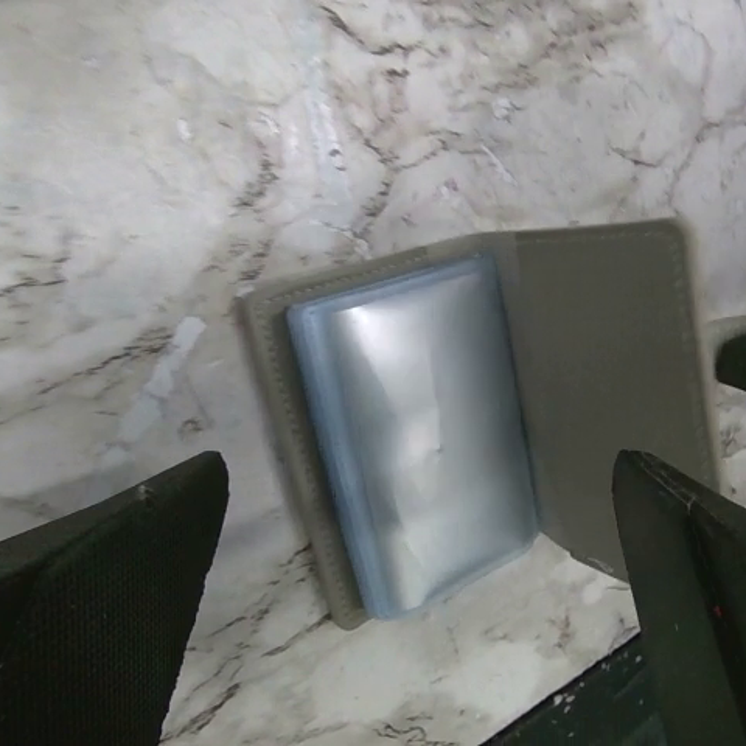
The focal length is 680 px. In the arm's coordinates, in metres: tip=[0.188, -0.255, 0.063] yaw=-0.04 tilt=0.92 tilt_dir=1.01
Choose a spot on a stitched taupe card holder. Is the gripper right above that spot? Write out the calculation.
Stitched taupe card holder: at (613, 376)
Going straight down, the gripper lands at: (340, 434)
Offset right in the picture ~ 0.056 m
Offset up in the picture ~ 0.017 m
Picture right, in the arm's axes = (cos(yaw), sin(yaw)) = (cos(-0.04), sin(-0.04)) = (0.999, -0.040)
Picture up, in the arm's axes = (-sin(yaw), cos(yaw)) = (0.040, 0.999)
Move = offset right * picture right + offset up * picture up = 0.056 * (0.999, -0.040) + 0.017 * (0.040, 0.999) = (0.057, 0.015) m
New position = tip + move = (0.188, -0.255) + (0.057, 0.015) = (0.245, -0.240) m
Length of the move = sqrt(0.057**2 + 0.015**2) = 0.059 m
Lined up (within 0.02 m)? 0.059 >= 0.02, so no
